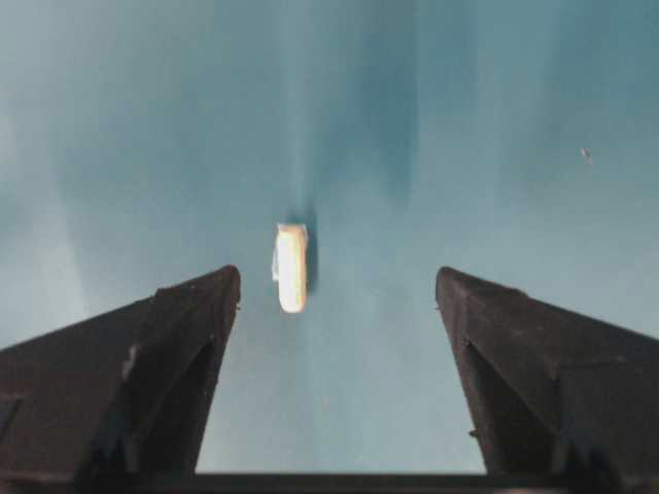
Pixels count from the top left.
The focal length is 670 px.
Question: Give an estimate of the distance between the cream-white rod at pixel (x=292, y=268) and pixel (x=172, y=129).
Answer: Roughly 4.9 centimeters

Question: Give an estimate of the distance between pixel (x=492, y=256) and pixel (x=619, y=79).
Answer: Roughly 5.6 centimeters

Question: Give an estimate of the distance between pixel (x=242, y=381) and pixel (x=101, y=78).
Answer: Roughly 9.5 centimeters

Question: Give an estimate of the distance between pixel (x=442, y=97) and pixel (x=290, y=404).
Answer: Roughly 10.1 centimeters

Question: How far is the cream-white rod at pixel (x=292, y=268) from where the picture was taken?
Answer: Roughly 18.4 centimeters

